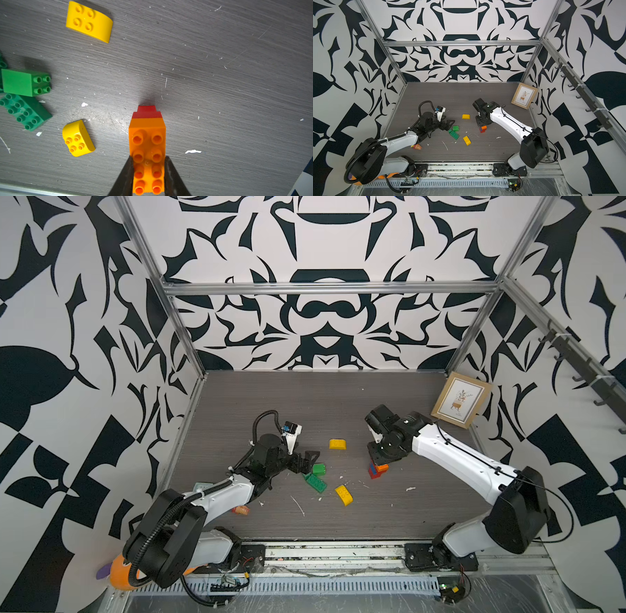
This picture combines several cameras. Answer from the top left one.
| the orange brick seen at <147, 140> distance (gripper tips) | 2.1 centimetres |
